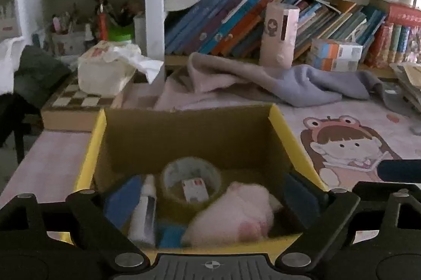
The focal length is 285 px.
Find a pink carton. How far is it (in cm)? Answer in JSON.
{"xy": [280, 36], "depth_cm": 66.2}
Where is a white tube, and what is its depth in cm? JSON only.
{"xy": [144, 211], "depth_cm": 32.4}
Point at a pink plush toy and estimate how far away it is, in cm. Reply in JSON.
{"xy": [232, 216], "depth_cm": 25.2}
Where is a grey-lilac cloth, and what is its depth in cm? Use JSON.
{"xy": [270, 77], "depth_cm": 61.7}
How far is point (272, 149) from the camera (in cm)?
39.7
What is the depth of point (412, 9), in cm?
73.7
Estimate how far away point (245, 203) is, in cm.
27.0
